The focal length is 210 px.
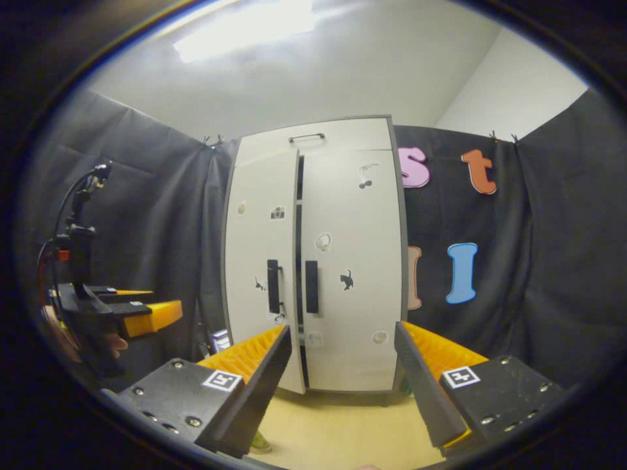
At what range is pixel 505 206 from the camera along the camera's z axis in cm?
71.1

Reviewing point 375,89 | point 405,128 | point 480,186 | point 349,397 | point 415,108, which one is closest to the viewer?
point 349,397

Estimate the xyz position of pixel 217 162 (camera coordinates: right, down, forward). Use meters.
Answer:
(-0.540, -0.452, 1.013)

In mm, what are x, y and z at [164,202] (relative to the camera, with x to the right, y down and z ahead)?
(-653, -160, 736)

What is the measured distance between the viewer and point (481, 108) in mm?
960

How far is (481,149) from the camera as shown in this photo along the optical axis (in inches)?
29.81

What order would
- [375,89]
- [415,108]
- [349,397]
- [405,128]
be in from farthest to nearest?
[415,108] → [375,89] → [405,128] → [349,397]

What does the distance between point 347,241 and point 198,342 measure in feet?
3.035

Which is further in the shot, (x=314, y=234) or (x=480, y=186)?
(x=480, y=186)

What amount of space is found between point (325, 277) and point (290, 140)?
49.5 centimetres

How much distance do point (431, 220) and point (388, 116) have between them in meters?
0.538

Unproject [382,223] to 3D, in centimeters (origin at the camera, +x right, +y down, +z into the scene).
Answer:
(17.4, -3.4, 50.9)

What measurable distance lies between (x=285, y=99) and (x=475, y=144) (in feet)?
5.790

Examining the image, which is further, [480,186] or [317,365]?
[480,186]

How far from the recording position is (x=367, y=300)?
491 mm

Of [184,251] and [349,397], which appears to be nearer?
[349,397]

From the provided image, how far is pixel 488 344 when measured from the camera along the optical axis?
0.688 metres

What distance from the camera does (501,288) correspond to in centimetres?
69.7

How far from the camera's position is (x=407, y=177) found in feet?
2.813

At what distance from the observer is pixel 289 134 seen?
2.072ft

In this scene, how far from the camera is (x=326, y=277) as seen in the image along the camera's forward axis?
1.701 ft

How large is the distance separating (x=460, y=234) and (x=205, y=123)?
2.666 m

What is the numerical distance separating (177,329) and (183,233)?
50.0 centimetres
